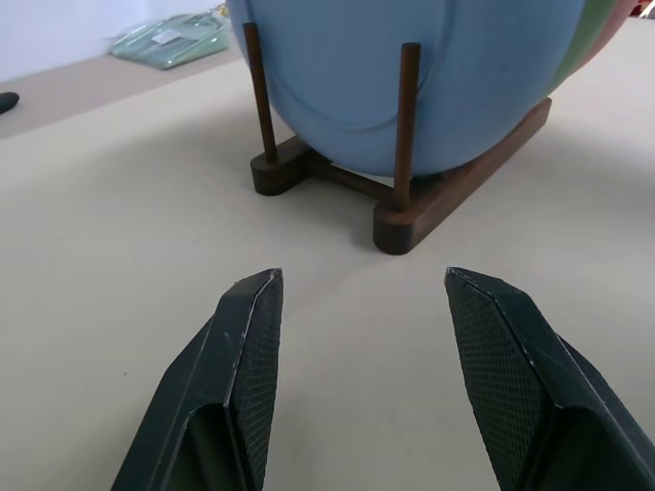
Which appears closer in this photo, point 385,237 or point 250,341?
point 250,341

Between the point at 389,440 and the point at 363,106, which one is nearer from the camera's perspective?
the point at 389,440

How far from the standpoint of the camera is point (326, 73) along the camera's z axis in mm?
201

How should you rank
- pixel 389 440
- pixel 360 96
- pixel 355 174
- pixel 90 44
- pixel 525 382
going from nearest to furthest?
pixel 525 382 → pixel 389 440 → pixel 360 96 → pixel 355 174 → pixel 90 44

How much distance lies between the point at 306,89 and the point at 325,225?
7.5cm

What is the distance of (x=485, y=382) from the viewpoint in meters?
0.080

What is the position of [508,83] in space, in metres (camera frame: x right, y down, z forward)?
(0.074, -0.068, 0.166)

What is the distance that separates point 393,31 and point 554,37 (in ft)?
0.205

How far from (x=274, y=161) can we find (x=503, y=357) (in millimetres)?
211

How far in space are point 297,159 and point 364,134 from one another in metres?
0.067

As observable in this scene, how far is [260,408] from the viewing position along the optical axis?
7.3 cm

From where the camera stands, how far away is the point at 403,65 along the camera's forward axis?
16.5cm

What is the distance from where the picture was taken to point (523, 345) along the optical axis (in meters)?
0.066

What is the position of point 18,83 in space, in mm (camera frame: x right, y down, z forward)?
(-377, -201, 488)

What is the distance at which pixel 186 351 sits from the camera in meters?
0.069

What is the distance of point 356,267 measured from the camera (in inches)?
8.12

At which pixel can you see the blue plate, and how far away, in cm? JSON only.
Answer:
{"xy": [338, 92], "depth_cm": 20.3}

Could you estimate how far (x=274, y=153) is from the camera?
25.7 centimetres
